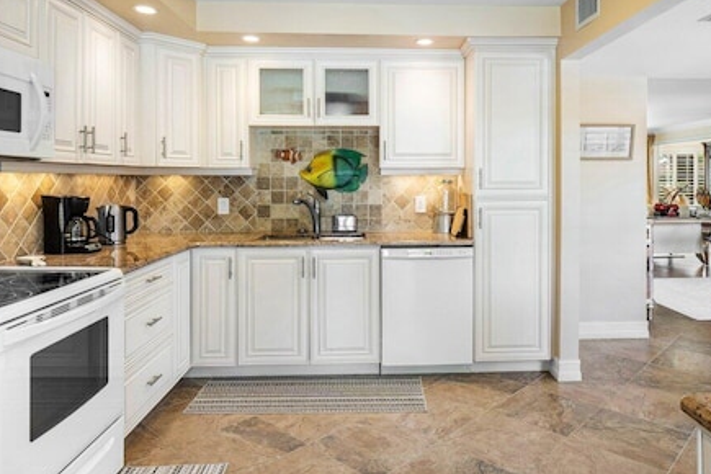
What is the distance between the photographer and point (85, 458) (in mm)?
2180

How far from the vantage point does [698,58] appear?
4019 mm

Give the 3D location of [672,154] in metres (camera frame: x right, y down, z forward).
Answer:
(6.65, -1.72, 10.32)

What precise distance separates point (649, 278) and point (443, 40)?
3110 millimetres

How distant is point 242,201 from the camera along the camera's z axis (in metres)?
3.97

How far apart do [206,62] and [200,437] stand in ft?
7.85

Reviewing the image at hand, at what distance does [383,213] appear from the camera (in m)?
3.98

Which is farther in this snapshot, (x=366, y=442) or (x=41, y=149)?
(x=366, y=442)

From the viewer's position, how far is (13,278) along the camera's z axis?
7.39ft

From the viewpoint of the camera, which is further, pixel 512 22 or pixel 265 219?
pixel 265 219

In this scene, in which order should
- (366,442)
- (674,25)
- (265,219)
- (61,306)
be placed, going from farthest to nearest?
(265,219) > (674,25) > (366,442) > (61,306)

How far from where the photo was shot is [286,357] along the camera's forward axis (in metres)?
3.51

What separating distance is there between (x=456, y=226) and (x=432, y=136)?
2.16ft

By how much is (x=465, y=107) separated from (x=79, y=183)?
2.52 m

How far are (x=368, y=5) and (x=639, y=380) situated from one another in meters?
3.01

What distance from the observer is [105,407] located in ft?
7.58

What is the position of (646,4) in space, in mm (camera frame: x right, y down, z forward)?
(1318, -1053, 2191)

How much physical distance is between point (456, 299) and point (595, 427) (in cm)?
109

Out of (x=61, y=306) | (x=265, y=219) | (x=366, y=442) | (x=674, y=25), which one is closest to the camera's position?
(x=61, y=306)

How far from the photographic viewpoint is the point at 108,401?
2.34 metres

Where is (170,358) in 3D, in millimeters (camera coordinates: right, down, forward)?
(-1066, 700, 3197)

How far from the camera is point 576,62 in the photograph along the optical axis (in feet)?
10.6

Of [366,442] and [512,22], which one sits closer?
[366,442]
